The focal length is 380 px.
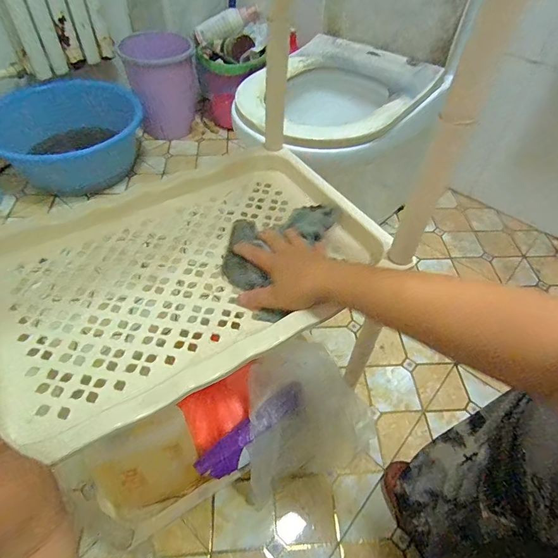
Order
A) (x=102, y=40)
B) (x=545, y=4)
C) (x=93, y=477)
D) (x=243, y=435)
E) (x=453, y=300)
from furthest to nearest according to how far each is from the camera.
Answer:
1. (x=102, y=40)
2. (x=545, y=4)
3. (x=243, y=435)
4. (x=93, y=477)
5. (x=453, y=300)

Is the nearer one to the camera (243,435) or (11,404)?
(11,404)

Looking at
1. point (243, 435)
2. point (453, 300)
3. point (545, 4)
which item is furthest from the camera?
point (545, 4)

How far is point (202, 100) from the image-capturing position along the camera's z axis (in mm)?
1409

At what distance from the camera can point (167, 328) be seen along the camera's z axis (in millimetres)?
401

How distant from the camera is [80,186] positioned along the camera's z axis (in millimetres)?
1254

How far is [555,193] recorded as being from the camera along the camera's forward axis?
1134 millimetres

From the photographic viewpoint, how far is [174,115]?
1.387 m

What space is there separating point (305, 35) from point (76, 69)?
2.627 ft

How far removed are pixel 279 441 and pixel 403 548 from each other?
0.296m

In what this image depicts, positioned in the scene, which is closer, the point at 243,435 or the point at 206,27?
the point at 243,435

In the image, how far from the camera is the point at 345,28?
1.008 meters

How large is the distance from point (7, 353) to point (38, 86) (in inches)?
48.35

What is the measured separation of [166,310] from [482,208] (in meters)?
1.132

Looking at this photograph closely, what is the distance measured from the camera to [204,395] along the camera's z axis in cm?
60.3

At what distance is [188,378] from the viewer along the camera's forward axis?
0.358 meters

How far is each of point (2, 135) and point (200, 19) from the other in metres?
0.813

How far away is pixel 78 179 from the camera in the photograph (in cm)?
125.0

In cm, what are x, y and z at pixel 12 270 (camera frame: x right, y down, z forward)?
(-30.0, -1.0, 43.1)

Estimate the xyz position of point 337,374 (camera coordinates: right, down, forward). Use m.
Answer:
(0.101, 0.165, 0.659)

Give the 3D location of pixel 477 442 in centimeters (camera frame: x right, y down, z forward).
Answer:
(26.8, 22.1, 51.9)

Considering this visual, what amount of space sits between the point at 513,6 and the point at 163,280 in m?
1.099

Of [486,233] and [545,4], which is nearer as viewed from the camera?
[545,4]
